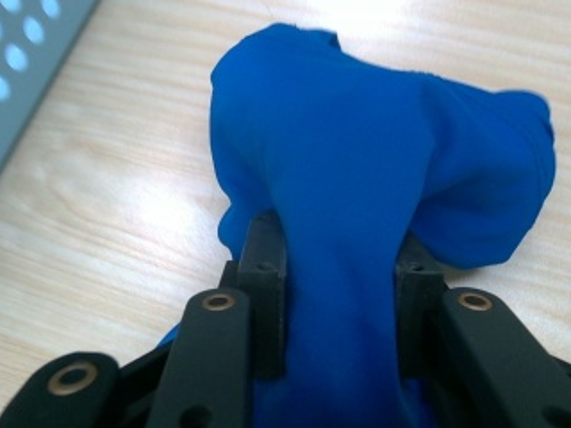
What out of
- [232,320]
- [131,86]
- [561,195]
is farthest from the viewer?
[131,86]

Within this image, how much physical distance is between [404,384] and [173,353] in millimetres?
46

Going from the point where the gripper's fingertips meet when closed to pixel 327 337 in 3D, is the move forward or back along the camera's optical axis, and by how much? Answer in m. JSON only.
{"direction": "back", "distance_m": 0.041}

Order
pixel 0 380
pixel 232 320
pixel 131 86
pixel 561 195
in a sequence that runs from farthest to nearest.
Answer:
pixel 131 86, pixel 561 195, pixel 0 380, pixel 232 320

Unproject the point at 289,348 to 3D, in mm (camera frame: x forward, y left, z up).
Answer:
(74, -1, -26)

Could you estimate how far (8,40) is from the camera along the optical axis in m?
0.148

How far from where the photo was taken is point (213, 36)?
0.611 feet

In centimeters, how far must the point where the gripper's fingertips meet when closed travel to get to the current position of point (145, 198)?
8.0

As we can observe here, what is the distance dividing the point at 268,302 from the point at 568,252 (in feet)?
0.430

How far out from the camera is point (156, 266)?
0.146m

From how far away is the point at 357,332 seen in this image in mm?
72

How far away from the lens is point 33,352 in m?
0.136

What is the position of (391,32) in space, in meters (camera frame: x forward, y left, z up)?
(0.184, -0.051, 0.086)

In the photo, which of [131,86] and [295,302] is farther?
[131,86]

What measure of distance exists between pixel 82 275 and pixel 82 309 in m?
0.013

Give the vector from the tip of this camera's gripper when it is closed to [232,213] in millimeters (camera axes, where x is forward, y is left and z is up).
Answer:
(13, 26, 7)

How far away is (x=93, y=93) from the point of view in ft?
0.576

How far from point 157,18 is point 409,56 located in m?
0.123

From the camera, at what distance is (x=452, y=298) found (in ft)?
0.236

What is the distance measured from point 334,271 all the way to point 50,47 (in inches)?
6.68

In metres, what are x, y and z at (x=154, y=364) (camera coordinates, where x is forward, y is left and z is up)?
(0.067, 0.023, -0.026)

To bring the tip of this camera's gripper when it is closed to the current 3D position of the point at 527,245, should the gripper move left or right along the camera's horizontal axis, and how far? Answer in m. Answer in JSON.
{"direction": "right", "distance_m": 0.083}

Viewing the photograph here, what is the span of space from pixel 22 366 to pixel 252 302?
0.366 ft

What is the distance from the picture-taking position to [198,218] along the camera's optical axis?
0.501ft

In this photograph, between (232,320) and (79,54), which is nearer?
(232,320)

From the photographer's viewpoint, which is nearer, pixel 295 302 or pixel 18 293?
pixel 295 302

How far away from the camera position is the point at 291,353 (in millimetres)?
74
